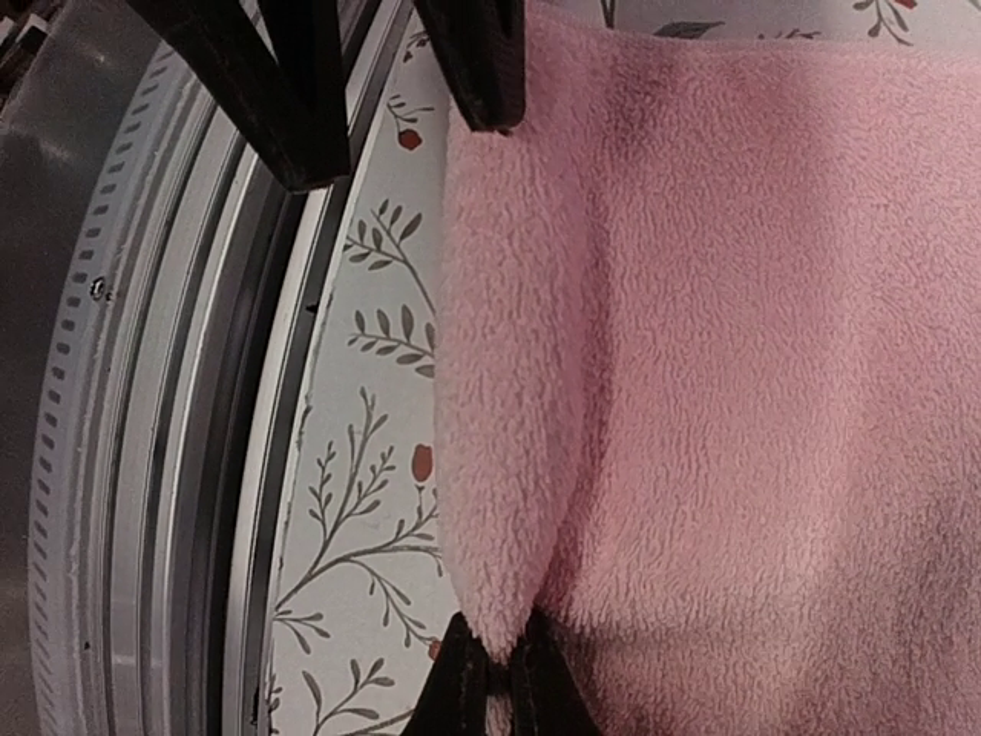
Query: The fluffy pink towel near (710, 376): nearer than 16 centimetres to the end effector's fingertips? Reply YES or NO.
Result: YES
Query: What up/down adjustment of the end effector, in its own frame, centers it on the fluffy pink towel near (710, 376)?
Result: up: 4.6 centimetres
